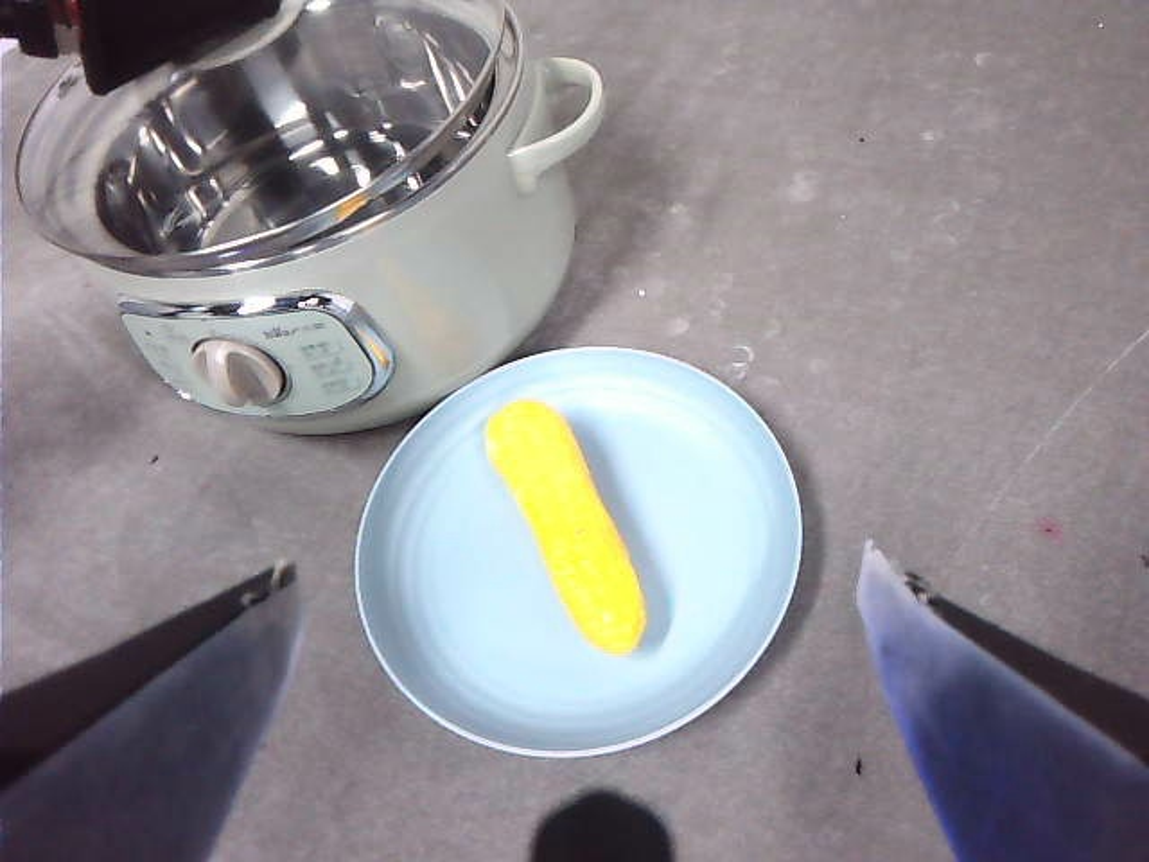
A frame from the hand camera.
Which is physically smaller: the plate located at [469, 627], or the tan knob? -> the tan knob
Consider the yellow corn. Is the tan knob to its right or its left in the image? -> left
Is the yellow corn too wide for the robot's fingers, which open to 20 millimeters? -> yes
